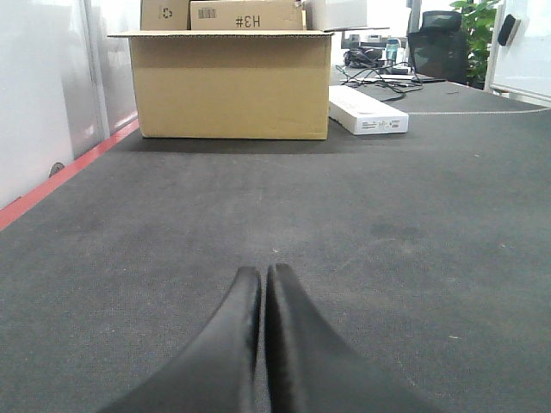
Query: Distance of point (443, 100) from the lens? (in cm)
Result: That's 156.2 centimetres.
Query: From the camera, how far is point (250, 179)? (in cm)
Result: I'd estimate 76.1 centimetres.
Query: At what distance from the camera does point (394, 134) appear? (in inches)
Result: The camera is 42.4 inches from point (394, 134).
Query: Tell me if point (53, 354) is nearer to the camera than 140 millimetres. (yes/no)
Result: no
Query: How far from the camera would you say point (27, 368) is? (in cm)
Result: About 33.9 centimetres.
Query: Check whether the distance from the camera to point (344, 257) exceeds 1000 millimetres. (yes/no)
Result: no
